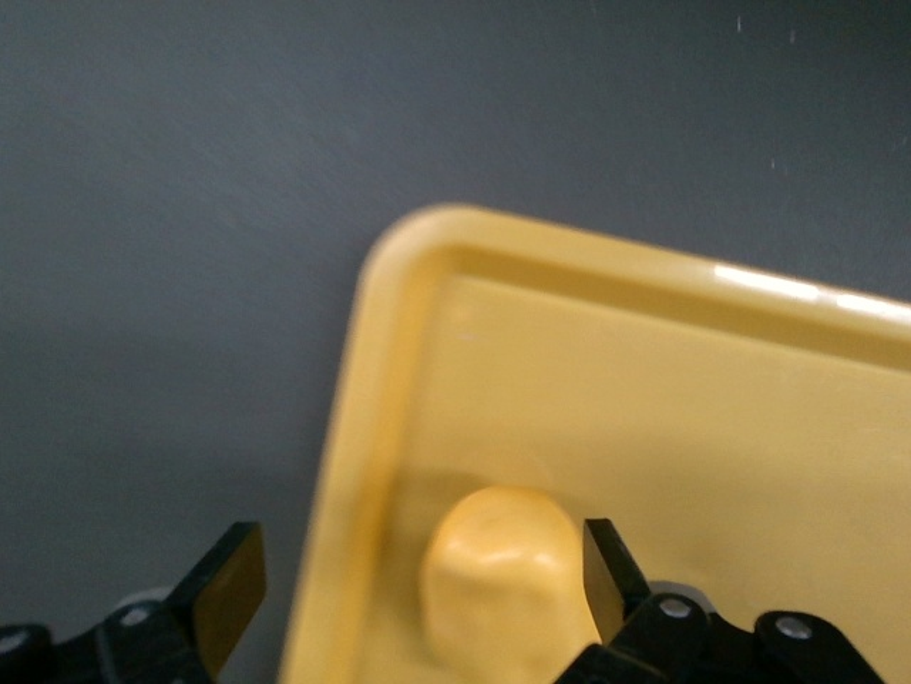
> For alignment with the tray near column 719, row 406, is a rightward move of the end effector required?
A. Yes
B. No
A.
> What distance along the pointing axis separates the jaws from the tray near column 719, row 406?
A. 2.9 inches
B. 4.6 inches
A.
